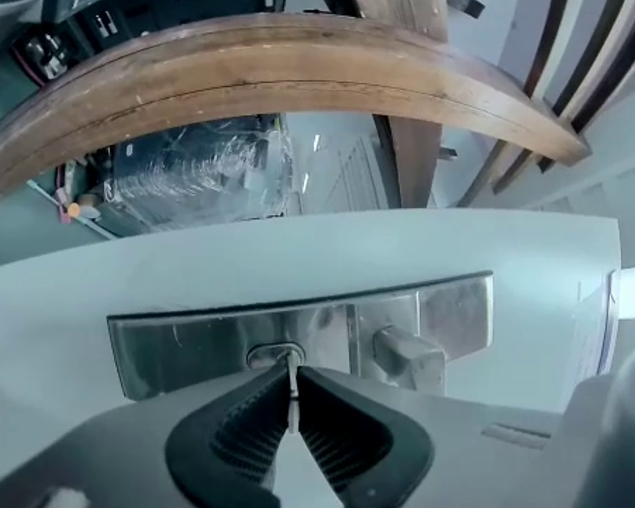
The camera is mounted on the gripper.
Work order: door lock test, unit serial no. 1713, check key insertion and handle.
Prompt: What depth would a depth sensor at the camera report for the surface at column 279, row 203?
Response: About 103.9 cm

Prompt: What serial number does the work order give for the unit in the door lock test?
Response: The work order gives the serial number 1713.

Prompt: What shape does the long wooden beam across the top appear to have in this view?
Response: The wooden beam appears curved, like an arch.

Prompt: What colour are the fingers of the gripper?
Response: The gripper fingers are black.

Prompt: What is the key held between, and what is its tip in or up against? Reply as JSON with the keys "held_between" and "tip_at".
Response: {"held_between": "the two black gripper fingers", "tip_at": "the keyhole in the metal plate"}

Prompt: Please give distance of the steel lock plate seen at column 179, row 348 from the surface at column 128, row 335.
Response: About 4.6 cm

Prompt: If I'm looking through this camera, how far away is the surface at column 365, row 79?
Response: About 34.3 cm

